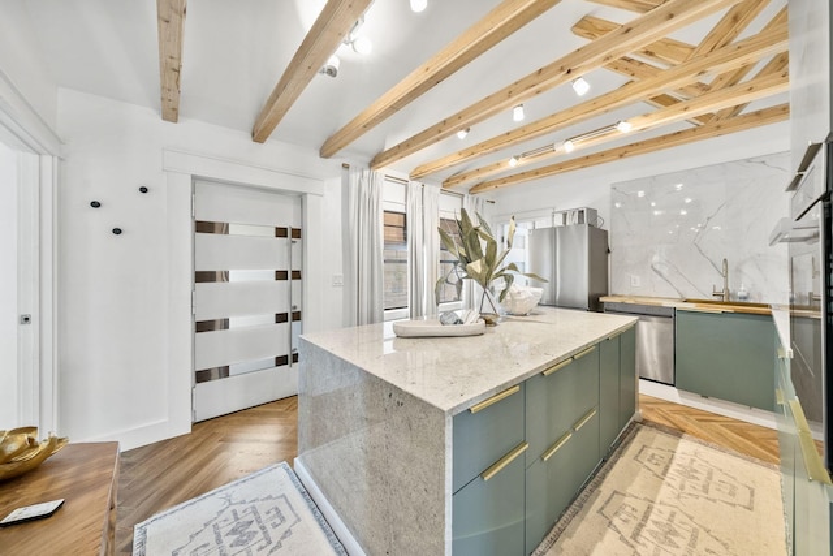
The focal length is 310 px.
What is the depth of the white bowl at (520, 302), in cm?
240.6
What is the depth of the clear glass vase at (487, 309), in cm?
204.7
